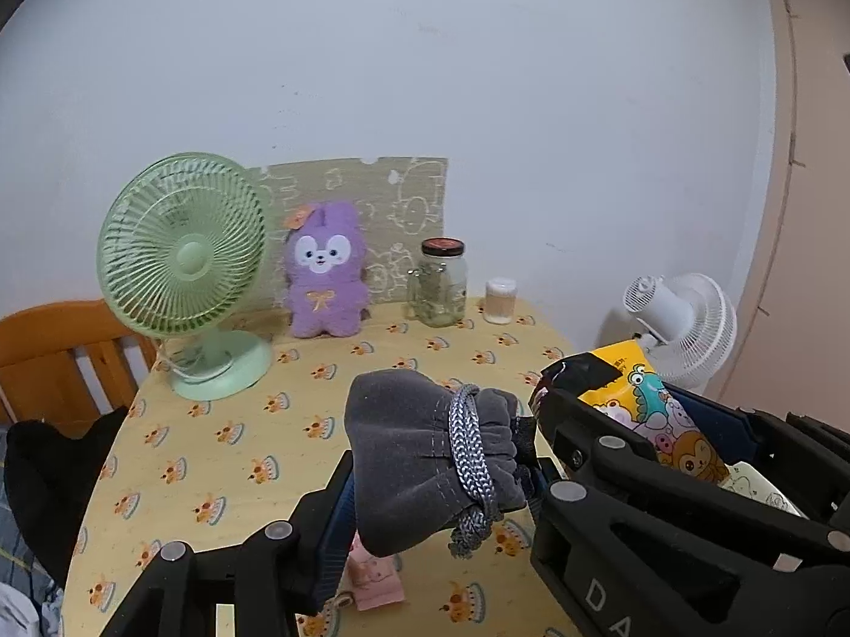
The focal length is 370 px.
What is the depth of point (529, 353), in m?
0.586
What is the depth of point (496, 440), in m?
0.097
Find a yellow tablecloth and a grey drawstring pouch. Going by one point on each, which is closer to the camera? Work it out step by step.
Yellow tablecloth: pixel (247, 443), depth ≈ 38.8 cm
Grey drawstring pouch: pixel (417, 461), depth ≈ 9.7 cm
Comparison: 9.7 < 38.8
Closer: grey drawstring pouch
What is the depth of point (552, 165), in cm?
64.9
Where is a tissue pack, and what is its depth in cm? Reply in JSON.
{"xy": [647, 407], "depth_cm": 11.9}
